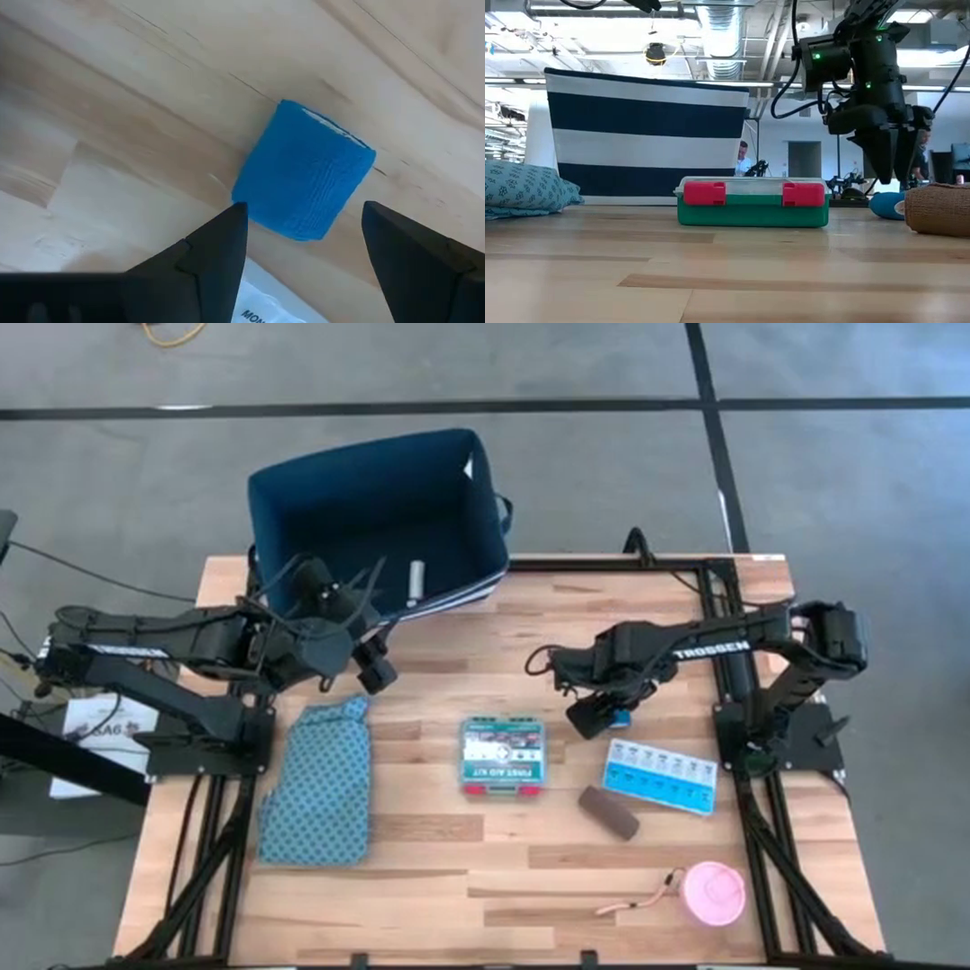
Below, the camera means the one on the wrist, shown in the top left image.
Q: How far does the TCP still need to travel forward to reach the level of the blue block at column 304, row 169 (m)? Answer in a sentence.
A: The axial distance from the jaws to the blue block at column 304, row 169 is 0.019 m.
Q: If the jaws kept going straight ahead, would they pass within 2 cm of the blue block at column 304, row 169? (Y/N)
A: Y
